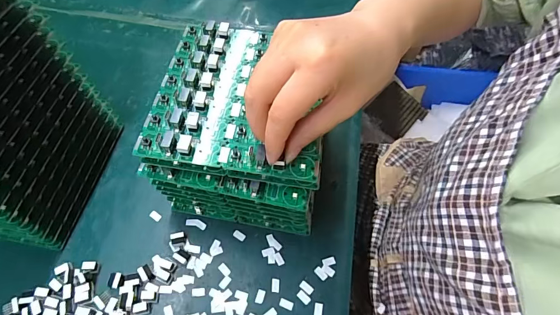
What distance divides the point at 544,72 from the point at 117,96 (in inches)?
16.04

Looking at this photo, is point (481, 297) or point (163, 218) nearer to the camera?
point (481, 297)

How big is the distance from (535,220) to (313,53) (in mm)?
142

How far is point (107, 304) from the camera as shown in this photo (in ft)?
0.96

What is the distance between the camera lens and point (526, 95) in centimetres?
22.5

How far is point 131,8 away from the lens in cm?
49.9

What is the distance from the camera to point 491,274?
0.685 ft

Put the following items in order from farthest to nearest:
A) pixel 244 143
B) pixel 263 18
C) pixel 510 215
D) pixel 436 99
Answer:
pixel 436 99 > pixel 263 18 > pixel 244 143 > pixel 510 215

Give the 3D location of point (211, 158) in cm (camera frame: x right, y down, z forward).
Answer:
(-5.1, 0.0, 25.5)

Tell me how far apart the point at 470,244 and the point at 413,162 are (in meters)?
0.30

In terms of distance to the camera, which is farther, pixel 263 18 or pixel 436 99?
pixel 436 99

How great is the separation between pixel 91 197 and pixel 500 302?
1.117 ft

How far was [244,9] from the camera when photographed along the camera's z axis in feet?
1.67

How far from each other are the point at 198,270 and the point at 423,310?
182 millimetres

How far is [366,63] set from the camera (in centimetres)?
21.8

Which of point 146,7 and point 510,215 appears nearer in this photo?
point 510,215

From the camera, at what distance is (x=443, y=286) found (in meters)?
0.24

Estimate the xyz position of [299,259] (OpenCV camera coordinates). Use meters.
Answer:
(0.016, 0.091, 0.329)

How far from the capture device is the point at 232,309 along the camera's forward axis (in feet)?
1.00

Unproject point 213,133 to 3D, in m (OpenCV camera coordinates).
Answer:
(-0.052, -0.019, 0.267)

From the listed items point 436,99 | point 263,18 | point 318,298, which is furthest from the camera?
point 436,99

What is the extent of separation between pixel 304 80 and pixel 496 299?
155 mm

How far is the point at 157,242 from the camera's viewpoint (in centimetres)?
33.0
